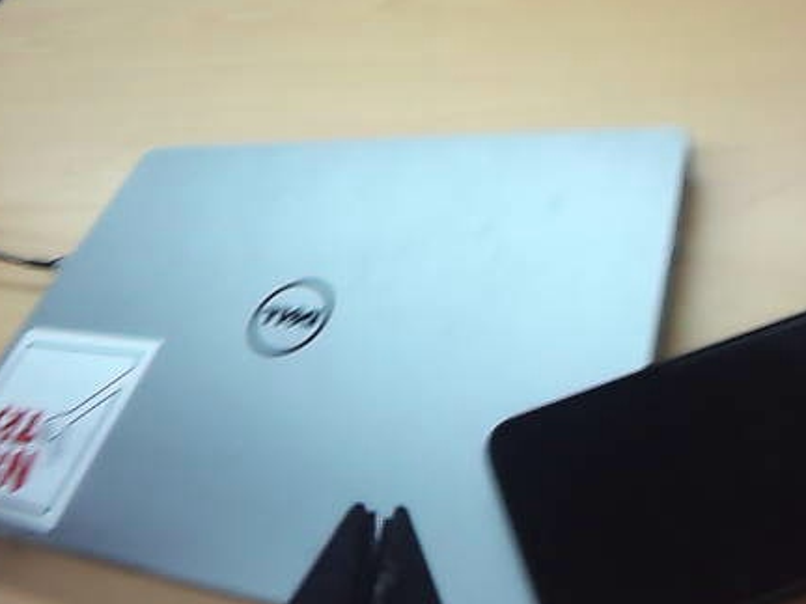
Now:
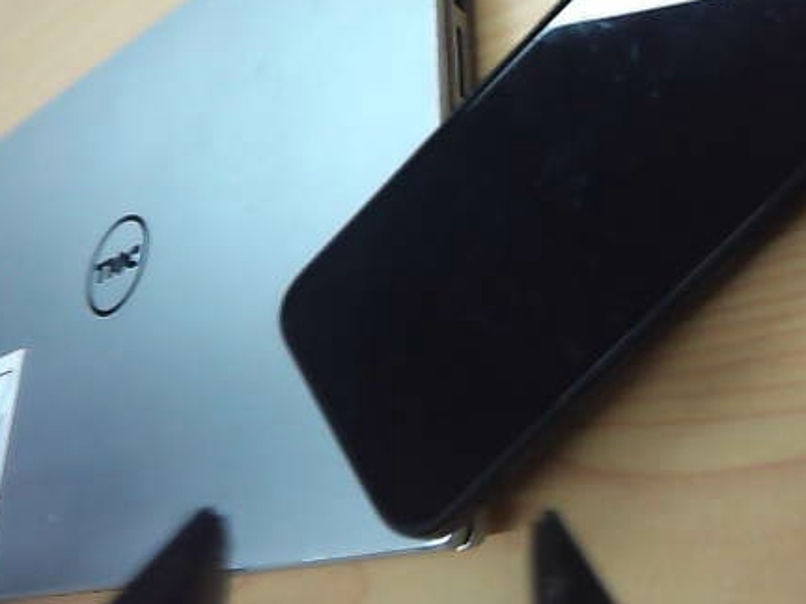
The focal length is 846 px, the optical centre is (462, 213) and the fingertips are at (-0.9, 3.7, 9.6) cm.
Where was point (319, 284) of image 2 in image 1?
[535, 430]
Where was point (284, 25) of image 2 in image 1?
[514, 208]
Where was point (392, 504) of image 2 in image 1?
out of view
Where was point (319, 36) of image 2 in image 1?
[547, 235]
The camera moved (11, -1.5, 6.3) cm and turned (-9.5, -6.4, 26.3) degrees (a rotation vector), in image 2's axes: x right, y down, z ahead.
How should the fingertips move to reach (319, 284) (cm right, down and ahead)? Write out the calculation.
Match in image 1: (535, 430)
Lens distortion: small
Without the rotation = (535, 430) rotated by (9.5, 6.4, -26.3) degrees = (683, 217)
Shift in x = 683 - 319 = 364 px
Pixels from centre = 683 - 462 = 221 px
Depth = (focal length * move right - pixels from centre * move ahead) / shift = (846 * 11 - 221 * 6.3) / 364 = (9306 - 1392.3) / 364 = 7913.7 / 364 = 21.7 cm
Right of the camera = (x - centre x) * depth / focal length = (319 - 462) * 21.7 / 846 = -3.7 cm
Down from the camera = (y - centre y) * depth / focal length = (284 - 213) * 21.7 / 846 = 1.8 cm
From the fingertips = (right, down, depth) - fingertips = (-3.7, 1.8, 21.7) - (-0.9, 3.7, 9.6) = (-2.8, -1.9, 12.1) cm
If I closed now, would that point be between the fingertips? no
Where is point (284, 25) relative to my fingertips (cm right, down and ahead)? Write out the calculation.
Match in image 1: (514, 208)
Lens distortion: small
Without the rotation = (514, 208) rotated by (9.5, 6.4, -26.3) degrees = (568, 25)
Shift in x = 568 - 284 = 284 px
Pixels from centre = 568 - 462 = 106 px
Depth = (focal length * move right - pixels from centre * move ahead) / shift = (846 * 11 - 106 * 6.3) / 284 = (9306 - 667.8) / 284 = 8638.2 / 284 = 30.4 cm
Right of the camera = (x - centre x) * depth / focal length = (284 - 462) * 30.4 / 846 = -6.4 cm
Down from the camera = (y - centre y) * depth / focal length = (25 - 213) * 30.4 / 846 = -6.8 cm
From the fingertips = (right, down, depth) - fingertips = (-6.4, -6.8, 30.4) - (-0.9, 3.7, 9.6) = (-5.5, -10.5, 20.8) cm
If I closed now, would that point be between the fingertips? no
